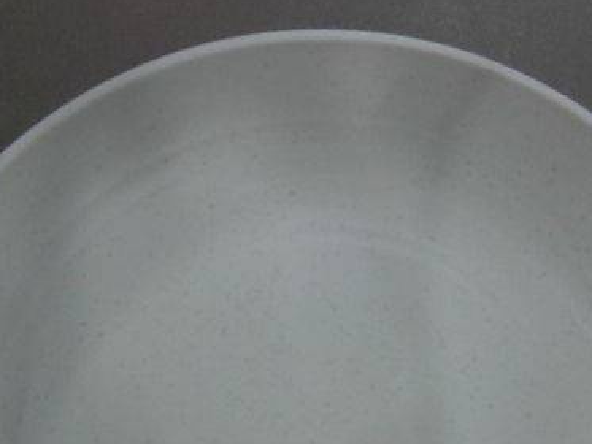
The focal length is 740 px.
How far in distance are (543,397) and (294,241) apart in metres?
0.07

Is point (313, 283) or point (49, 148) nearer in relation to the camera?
point (49, 148)

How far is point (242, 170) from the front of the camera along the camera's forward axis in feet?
0.58

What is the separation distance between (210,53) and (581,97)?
0.342 ft

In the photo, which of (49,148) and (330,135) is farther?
(330,135)

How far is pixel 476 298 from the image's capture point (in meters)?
0.18

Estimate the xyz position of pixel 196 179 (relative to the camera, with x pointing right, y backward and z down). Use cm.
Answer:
(-2.4, -17.5, -1.0)

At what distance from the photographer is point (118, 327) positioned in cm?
16.9

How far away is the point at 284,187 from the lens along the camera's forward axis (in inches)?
7.08

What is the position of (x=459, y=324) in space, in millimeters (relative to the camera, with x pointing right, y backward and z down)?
(40, -179, 25)

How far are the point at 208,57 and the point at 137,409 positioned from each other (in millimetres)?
80

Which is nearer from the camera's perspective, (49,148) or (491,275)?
(49,148)

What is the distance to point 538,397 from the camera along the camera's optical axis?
0.577 ft

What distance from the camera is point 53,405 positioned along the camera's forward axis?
162mm

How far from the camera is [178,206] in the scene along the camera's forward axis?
0.572 ft

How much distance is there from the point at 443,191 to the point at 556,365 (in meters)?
0.05

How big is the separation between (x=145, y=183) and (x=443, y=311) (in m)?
0.08

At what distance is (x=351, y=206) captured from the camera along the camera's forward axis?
0.597 feet

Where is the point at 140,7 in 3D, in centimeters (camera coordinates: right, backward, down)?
(-4.1, -19.7, -5.6)

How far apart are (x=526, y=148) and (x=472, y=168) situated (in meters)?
0.01

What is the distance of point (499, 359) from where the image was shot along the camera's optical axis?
0.582 ft
